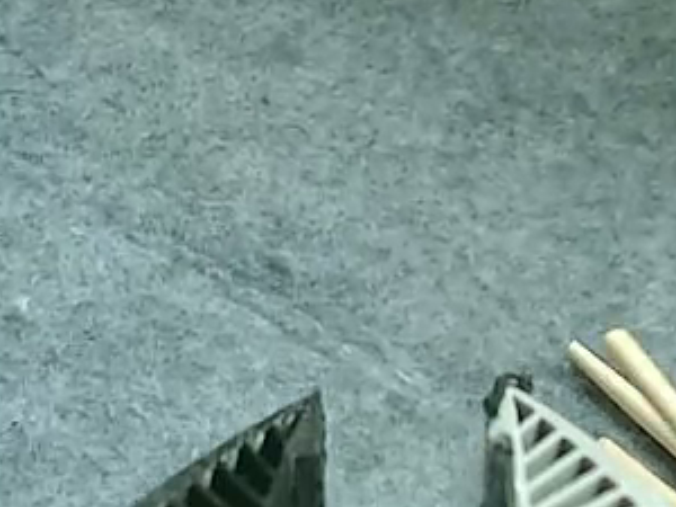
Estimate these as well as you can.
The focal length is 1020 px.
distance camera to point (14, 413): 22.3cm
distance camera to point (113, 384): 22.7cm
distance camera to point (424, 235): 24.9cm
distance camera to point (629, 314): 24.1cm
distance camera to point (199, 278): 24.1cm
